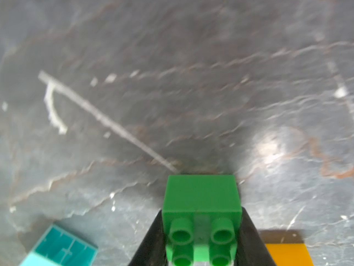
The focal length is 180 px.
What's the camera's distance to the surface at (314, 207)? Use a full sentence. As far as I can tell, the surface at (314, 207) is 9.0 centimetres from the camera.
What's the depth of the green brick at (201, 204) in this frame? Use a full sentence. Relative to the camera, the green brick at (201, 204) sits at a depth of 7.6 centimetres.
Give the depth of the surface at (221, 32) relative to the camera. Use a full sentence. The camera sees the surface at (221, 32) at a depth of 6.0 centimetres.
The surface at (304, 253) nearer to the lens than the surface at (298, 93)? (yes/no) no
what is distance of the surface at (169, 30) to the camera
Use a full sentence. In camera coordinates, the surface at (169, 30) has a depth of 6.3 centimetres.
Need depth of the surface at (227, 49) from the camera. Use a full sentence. The z-distance from the camera to the surface at (227, 49) is 6.2 centimetres.
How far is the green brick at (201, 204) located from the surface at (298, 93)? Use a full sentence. The estimated distance from the surface at (298, 93) to the green brick at (201, 204) is 5.6 centimetres.
